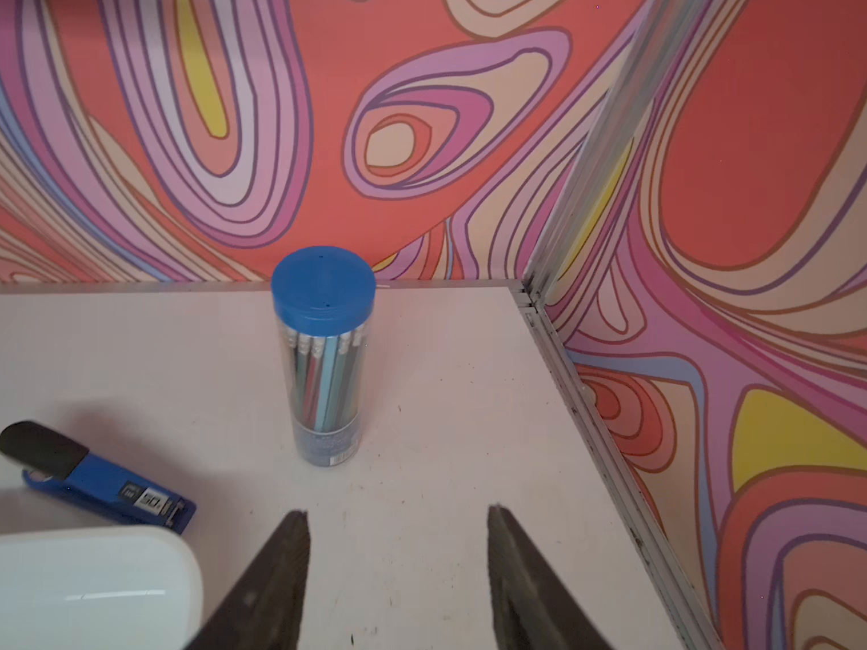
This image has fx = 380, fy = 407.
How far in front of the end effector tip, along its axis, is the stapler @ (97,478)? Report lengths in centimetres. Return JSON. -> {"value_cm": 15.1}
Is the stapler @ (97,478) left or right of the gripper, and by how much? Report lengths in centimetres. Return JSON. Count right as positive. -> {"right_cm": -24.1}
